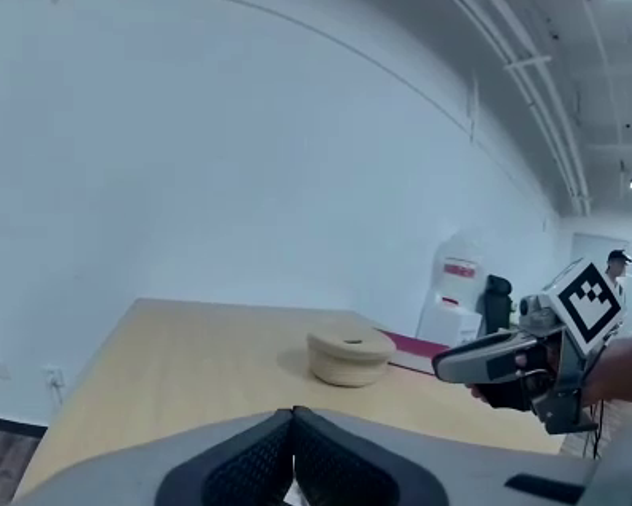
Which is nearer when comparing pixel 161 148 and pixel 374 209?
pixel 161 148

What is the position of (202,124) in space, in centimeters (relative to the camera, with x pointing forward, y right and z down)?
(84.2, -42.4, -51.7)

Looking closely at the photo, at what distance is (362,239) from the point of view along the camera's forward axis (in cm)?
123.6

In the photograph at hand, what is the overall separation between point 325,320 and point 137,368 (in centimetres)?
72.4

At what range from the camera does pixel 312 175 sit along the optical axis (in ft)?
3.560

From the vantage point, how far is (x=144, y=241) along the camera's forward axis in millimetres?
766

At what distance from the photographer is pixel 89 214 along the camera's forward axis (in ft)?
2.164

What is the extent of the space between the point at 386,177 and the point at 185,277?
1106mm

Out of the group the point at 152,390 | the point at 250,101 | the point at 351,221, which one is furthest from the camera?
the point at 351,221

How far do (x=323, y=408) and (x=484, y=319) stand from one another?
2.115 m

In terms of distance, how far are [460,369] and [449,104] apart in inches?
78.62

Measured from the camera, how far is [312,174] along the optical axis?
3.558 feet

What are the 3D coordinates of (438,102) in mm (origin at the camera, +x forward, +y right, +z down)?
(1501, 853, -1046)

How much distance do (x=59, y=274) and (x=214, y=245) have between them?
2.055 feet

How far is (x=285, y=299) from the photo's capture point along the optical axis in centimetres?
105.8

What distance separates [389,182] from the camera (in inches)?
51.23

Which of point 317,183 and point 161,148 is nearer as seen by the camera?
point 161,148

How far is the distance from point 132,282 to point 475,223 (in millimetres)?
2199

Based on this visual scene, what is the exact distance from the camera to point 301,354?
1.942ft

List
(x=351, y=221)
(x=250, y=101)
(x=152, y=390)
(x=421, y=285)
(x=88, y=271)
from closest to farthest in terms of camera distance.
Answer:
(x=152, y=390) → (x=88, y=271) → (x=250, y=101) → (x=351, y=221) → (x=421, y=285)

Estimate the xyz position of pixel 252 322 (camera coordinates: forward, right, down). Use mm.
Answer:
(764, -213, 232)

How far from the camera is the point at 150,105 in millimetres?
736

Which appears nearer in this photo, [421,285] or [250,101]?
[250,101]
